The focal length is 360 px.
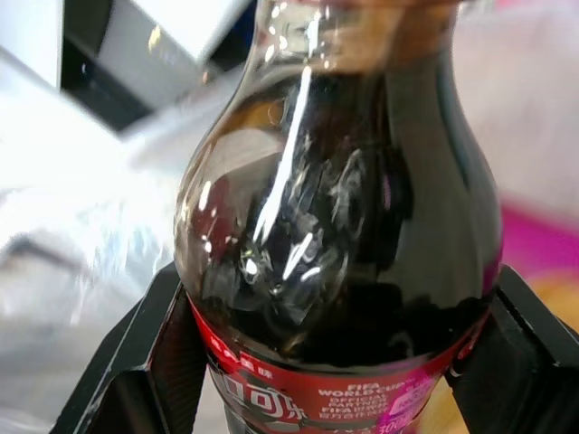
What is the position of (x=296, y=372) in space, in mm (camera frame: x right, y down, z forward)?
(2, 25, 56)

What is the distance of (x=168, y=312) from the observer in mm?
66

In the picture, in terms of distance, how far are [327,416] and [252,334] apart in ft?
0.071

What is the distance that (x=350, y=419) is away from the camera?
0.063 meters

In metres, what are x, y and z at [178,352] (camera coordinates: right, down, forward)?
(-0.020, 0.025, 0.066)

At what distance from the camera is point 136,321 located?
0.065 m

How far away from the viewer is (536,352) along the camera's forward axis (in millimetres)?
60

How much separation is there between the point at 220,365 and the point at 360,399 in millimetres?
25

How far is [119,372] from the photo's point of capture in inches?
2.25

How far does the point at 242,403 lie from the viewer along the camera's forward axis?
0.224 ft

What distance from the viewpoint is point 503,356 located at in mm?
64

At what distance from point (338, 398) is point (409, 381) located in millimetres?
12

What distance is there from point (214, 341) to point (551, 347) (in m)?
0.057

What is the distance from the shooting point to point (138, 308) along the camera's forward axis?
0.221 feet

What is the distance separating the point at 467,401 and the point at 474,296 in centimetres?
3.0

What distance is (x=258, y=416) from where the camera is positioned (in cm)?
6.8

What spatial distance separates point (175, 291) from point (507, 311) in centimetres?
6.4

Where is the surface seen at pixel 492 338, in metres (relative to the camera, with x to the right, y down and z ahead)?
(0.039, 0.023, 0.067)
